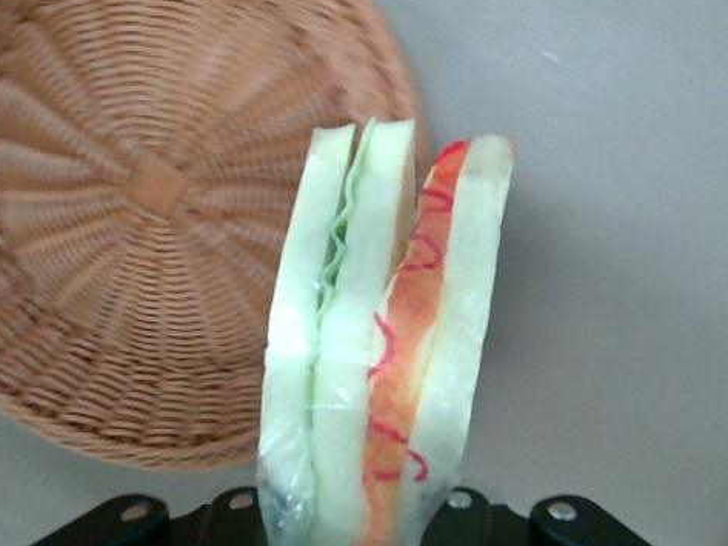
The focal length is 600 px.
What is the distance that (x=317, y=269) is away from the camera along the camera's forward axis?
0.417 feet

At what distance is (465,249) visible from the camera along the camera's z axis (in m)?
0.126

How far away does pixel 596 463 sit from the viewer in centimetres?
34.4

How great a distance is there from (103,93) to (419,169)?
174mm

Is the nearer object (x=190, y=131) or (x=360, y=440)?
(x=360, y=440)

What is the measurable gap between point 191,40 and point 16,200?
0.454ft

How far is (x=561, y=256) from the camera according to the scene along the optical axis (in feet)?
1.030

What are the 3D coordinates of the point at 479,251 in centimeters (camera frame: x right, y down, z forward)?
(2.5, -0.5, 12.5)

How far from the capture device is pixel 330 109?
0.988 feet

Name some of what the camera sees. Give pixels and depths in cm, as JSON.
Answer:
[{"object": "basket", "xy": [102, 191], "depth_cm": 34.0}]

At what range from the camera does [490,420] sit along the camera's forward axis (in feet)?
1.145

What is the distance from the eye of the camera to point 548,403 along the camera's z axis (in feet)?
1.112

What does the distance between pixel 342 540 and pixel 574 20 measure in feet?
0.870

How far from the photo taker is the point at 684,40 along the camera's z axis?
0.273 metres

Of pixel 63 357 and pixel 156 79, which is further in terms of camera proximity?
pixel 63 357

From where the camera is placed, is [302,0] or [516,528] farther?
[302,0]

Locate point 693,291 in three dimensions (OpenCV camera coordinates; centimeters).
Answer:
(17.6, 1.0, 30.5)

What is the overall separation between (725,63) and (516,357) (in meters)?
0.185
